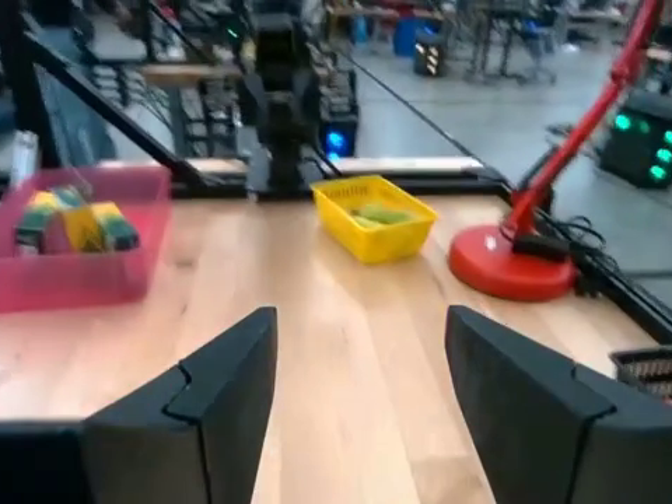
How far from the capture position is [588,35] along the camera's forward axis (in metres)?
5.317

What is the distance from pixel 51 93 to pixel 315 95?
1.337 feet

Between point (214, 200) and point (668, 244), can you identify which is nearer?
point (214, 200)

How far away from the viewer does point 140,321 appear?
450 mm

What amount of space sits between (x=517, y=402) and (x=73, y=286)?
0.472m

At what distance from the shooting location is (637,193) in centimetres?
312.4

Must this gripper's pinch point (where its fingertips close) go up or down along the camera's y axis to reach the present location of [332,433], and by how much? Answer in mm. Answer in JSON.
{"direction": "down", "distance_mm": 121}

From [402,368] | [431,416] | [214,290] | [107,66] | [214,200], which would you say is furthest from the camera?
[107,66]

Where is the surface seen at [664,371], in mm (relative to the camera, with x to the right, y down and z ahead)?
(269, 98, 377)

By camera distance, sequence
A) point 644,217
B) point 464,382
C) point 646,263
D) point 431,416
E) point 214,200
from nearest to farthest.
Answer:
point 464,382 < point 431,416 < point 214,200 < point 646,263 < point 644,217

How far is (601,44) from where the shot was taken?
5.195 m

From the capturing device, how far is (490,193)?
774 mm

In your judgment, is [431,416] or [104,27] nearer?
[431,416]

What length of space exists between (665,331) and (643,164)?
3367 millimetres

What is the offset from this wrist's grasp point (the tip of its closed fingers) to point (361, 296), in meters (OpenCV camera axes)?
(0.021, 0.031, 0.396)

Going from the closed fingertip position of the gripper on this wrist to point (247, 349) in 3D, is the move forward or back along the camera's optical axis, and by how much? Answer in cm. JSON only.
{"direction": "back", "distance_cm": 3.0}

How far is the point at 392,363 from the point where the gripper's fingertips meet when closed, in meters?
0.321

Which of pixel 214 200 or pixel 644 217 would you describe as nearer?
pixel 214 200

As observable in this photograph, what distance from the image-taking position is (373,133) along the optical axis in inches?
150.82

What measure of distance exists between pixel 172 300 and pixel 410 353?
0.254 m

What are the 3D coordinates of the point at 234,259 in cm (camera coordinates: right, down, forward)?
(-12.6, 1.0, 55.8)

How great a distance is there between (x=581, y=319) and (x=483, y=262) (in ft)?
0.382

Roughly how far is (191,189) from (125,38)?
1708 millimetres

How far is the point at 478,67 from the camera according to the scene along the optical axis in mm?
5731

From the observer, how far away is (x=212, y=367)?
2.84 inches

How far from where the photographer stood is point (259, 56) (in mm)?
518

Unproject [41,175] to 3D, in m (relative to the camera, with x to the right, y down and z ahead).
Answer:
(-0.403, -0.104, 0.604)
